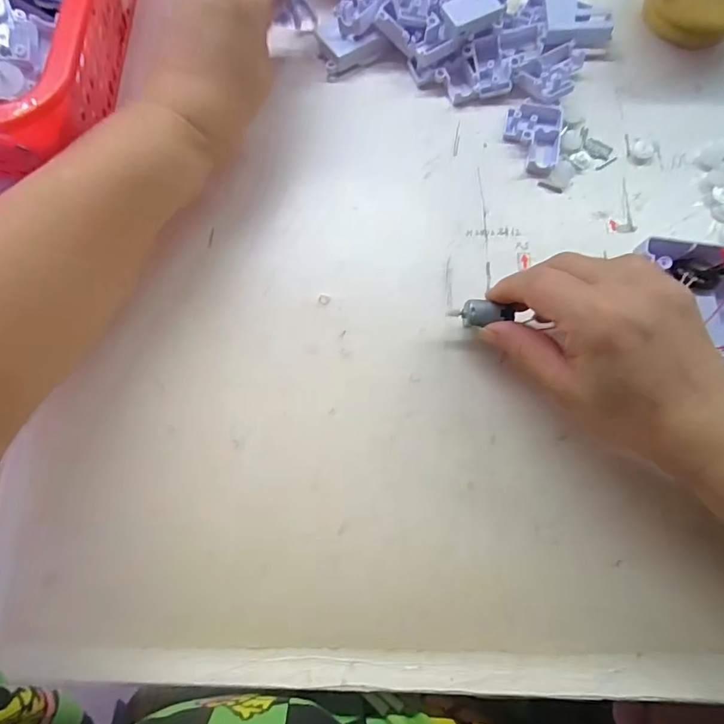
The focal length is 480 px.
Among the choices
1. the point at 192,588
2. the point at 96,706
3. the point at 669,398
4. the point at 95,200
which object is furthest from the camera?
the point at 96,706

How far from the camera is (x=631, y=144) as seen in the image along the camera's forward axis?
1.058 ft

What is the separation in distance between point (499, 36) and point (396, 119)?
0.284 feet

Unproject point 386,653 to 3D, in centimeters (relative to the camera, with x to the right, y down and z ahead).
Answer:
(1.3, 15.0, 24.5)

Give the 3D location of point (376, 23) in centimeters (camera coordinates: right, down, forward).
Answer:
(1.0, -23.2, 32.6)

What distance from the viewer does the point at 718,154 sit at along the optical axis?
0.316 meters

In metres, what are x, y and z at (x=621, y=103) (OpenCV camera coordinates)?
(0.182, -0.181, 0.333)

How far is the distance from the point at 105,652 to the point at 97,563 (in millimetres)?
44

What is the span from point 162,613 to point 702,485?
0.901 ft

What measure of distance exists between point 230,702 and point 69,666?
0.090 meters

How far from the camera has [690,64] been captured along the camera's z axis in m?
0.341

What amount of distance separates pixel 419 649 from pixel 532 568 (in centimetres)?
7.3

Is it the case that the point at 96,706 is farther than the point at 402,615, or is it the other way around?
the point at 96,706

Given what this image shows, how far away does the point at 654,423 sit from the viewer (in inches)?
8.16

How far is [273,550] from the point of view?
0.263 m

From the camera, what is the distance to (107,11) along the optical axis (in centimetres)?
30.0

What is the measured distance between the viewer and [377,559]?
0.846 feet

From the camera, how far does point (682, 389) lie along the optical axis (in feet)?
0.662

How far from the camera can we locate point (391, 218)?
312 millimetres

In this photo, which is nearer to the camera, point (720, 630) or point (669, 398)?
point (669, 398)

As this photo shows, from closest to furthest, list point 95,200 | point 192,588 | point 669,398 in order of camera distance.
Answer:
1. point 669,398
2. point 95,200
3. point 192,588

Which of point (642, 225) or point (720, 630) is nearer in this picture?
point (720, 630)

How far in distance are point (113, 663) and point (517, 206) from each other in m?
0.352
